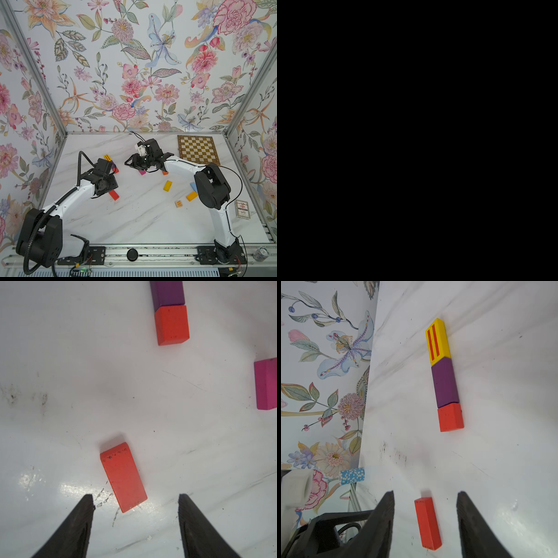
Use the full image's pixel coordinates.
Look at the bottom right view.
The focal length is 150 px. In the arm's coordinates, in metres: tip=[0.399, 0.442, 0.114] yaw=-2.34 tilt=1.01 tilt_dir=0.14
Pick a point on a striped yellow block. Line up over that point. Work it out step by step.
Striped yellow block: at (437, 340)
Where the gripper would land: (502, 473)
Gap right in the image ≈ -0.074 m
Gap up in the image ≈ 0.155 m
Image right, in the arm's axes = (cos(yaw), sin(yaw)) = (cos(-2.34), sin(-2.34)) = (-0.696, -0.718)
Image up, in the arm's axes = (-sin(yaw), cos(yaw)) = (0.718, -0.696)
Move = gap right × image right + gap up × image up = -0.074 × (-0.696, -0.718) + 0.155 × (0.718, -0.696) = (0.163, -0.055) m
Target = tip + move = (0.399, 0.442) + (0.163, -0.055) = (0.562, 0.387) m
Length of the move = √(0.163² + (-0.055)²) = 0.172 m
Lined up before moving (within 0.02 m)? 0.172 ≥ 0.02, so no
